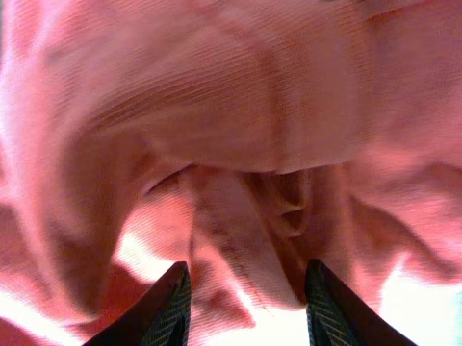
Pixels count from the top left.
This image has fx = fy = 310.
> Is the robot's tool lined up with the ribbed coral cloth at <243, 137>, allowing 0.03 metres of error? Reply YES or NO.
NO
